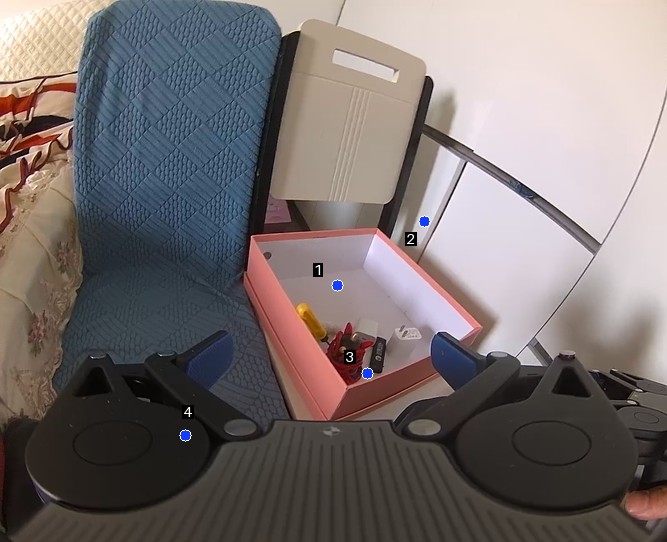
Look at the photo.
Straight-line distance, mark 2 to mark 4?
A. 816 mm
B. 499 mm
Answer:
A. 816 mm
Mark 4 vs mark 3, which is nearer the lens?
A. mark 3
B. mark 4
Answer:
B. mark 4
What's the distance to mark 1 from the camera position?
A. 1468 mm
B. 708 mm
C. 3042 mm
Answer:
B. 708 mm
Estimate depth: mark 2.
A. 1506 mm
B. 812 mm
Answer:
B. 812 mm
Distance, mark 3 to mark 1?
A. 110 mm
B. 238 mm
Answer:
B. 238 mm
